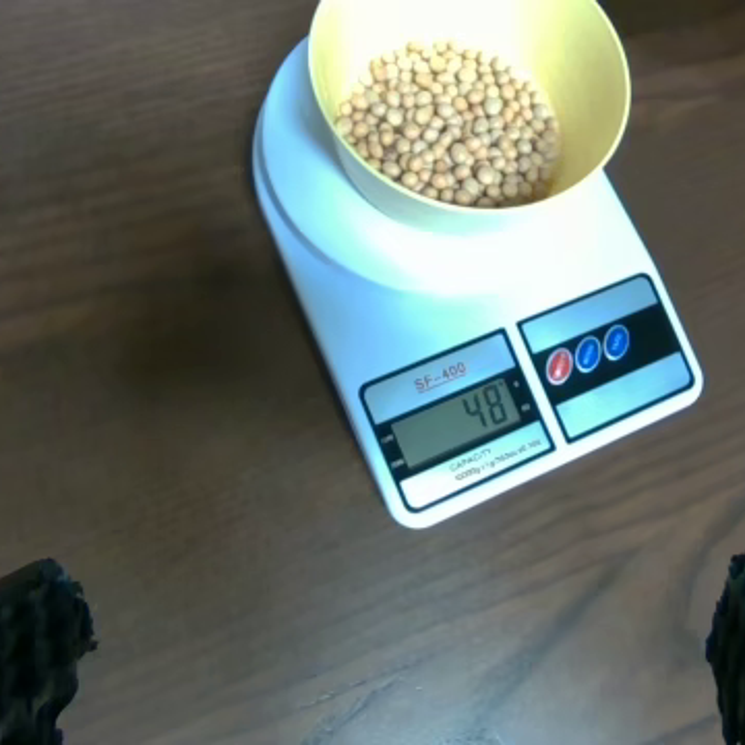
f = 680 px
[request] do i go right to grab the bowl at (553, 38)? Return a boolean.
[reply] true
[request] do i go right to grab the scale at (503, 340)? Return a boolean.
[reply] true
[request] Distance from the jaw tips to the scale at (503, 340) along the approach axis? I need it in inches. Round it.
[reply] Roughly 7 in.
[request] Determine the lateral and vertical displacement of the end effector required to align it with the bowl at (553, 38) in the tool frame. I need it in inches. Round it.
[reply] Shift 2 in to the right and 3 in up.
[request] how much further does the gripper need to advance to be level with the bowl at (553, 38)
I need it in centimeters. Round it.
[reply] 24 cm in the pointing direction.
